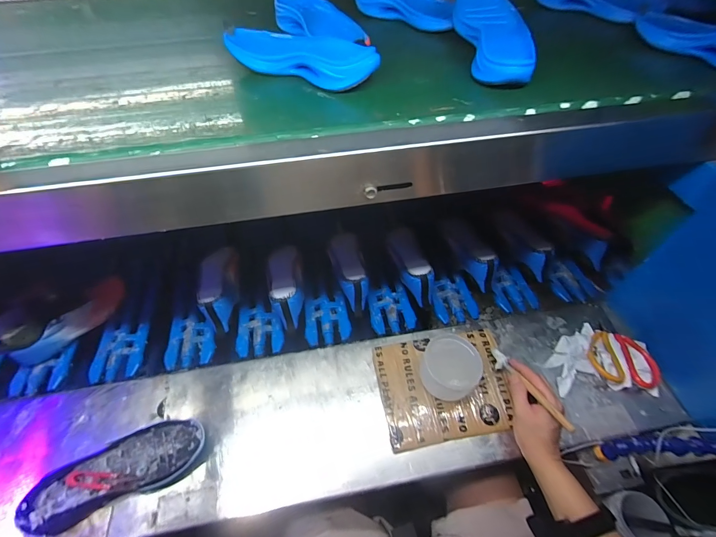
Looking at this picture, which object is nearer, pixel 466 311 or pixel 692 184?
pixel 692 184

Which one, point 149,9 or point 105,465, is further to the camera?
point 149,9

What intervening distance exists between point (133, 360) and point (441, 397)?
60.5cm

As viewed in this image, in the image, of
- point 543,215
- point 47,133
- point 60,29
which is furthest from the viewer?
point 543,215

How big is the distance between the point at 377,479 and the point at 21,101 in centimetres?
74.7

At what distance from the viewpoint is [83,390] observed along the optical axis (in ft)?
1.999

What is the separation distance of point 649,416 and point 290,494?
0.609m

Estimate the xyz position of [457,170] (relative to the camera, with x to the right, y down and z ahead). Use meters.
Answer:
(0.259, -0.256, 0.862)

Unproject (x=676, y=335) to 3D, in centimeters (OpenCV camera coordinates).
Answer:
(65.7, 13.8, 68.1)

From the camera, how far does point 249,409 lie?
57.4 cm

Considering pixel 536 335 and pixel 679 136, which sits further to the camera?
pixel 536 335

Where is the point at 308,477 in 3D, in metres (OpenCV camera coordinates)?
(-0.078, 0.329, 0.520)

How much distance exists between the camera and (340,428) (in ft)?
1.823

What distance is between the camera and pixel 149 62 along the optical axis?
53.2cm

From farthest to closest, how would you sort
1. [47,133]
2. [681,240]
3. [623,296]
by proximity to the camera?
[623,296], [681,240], [47,133]

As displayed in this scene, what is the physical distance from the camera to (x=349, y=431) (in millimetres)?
552

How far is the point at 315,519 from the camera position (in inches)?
23.28

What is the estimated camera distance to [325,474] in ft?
1.711

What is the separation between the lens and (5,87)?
48.0 cm

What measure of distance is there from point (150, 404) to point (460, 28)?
818 millimetres

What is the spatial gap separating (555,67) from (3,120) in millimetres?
1007

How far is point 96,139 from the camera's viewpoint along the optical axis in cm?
38.6

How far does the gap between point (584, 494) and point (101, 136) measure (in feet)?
2.528
